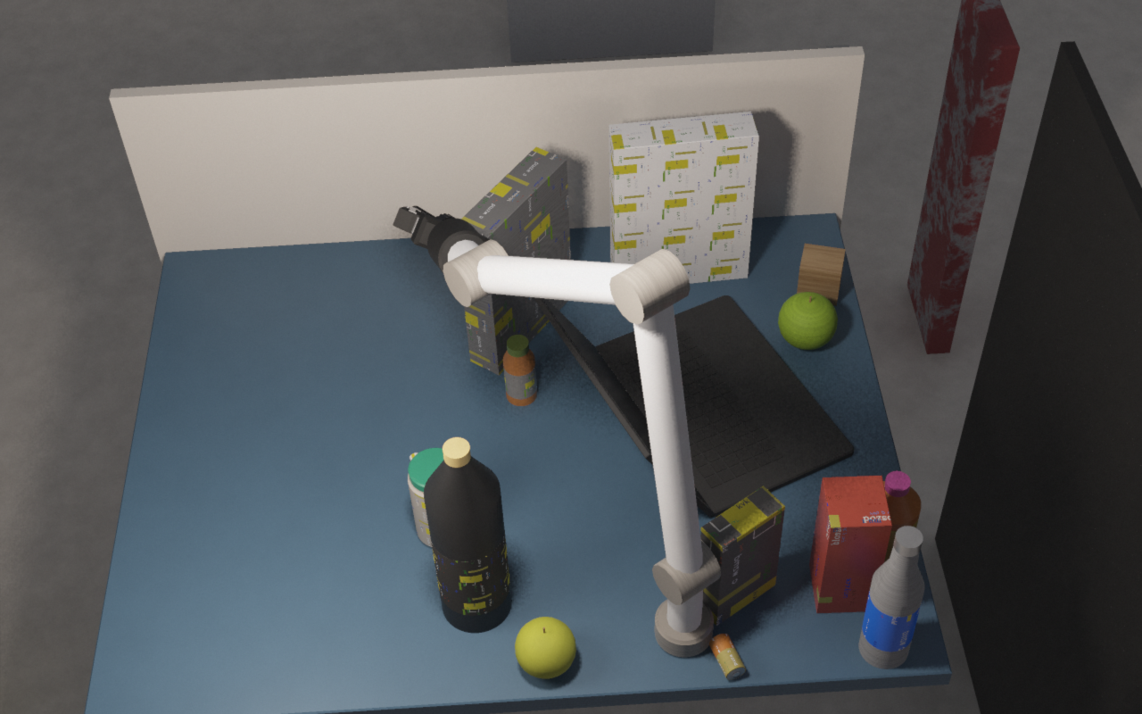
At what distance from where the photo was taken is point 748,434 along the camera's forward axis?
2.080 m

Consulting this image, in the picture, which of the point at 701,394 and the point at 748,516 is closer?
the point at 748,516

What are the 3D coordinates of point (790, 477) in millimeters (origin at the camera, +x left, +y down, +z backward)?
(-291, 159, -2029)

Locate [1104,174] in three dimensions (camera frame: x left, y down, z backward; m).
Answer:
(-0.714, -0.244, -2.052)

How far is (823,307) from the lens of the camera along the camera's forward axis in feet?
7.055

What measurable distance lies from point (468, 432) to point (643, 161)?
1.451 feet

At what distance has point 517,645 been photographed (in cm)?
182.7

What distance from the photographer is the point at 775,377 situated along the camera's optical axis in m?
2.146

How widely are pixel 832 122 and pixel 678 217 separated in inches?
11.02

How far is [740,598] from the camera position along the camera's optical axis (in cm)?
188.8

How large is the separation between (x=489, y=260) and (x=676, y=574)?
421 mm

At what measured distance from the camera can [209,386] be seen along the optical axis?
2.182 m

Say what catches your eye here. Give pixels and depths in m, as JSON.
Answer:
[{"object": "bottle", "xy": [519, 371], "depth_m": 2.087}]

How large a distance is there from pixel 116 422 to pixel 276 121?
54.65 inches

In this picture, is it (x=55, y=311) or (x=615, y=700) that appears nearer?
(x=615, y=700)

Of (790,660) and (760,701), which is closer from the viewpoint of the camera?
(790,660)

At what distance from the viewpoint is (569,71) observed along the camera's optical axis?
2.157 m

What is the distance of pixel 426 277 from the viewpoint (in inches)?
91.22
